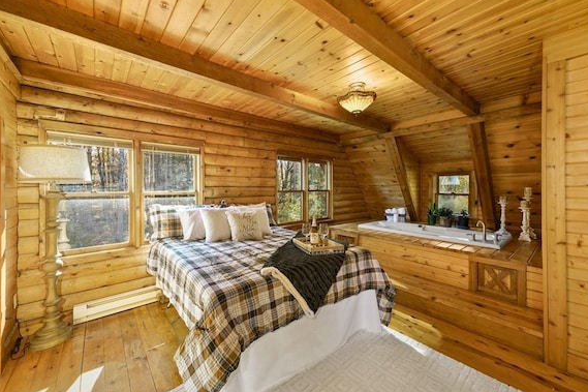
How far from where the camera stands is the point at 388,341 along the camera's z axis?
7.18ft

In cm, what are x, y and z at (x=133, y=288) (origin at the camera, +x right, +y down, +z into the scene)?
(-184, 106, 292)

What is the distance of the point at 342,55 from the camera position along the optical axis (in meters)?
2.05

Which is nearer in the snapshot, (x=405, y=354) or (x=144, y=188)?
(x=405, y=354)

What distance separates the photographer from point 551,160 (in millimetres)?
1884

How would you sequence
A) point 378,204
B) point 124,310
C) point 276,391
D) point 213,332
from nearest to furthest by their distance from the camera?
point 213,332 < point 276,391 < point 124,310 < point 378,204

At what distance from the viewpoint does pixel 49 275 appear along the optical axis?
2263 mm

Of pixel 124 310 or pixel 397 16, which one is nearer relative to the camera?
pixel 397 16

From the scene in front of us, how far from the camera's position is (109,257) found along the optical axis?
2.79 m

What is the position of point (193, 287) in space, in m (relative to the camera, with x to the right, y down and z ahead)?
(-0.66, 0.60, 1.68)

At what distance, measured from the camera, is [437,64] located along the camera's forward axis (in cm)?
220

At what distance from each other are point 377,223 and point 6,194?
4.57 m

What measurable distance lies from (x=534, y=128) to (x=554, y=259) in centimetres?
198

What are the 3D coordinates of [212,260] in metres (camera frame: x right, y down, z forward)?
(-0.66, 0.52, 2.07)

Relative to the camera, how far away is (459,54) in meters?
2.04

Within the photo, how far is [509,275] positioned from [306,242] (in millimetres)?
1948

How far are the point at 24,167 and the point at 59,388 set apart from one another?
62.2 inches

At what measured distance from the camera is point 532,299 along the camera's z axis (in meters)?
2.26

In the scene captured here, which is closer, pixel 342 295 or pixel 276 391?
pixel 276 391

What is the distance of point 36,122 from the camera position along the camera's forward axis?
245 centimetres

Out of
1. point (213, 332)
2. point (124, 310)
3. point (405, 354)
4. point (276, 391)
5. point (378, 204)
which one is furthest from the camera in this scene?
point (378, 204)

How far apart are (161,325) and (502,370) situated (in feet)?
9.53

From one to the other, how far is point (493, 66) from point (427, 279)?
223cm
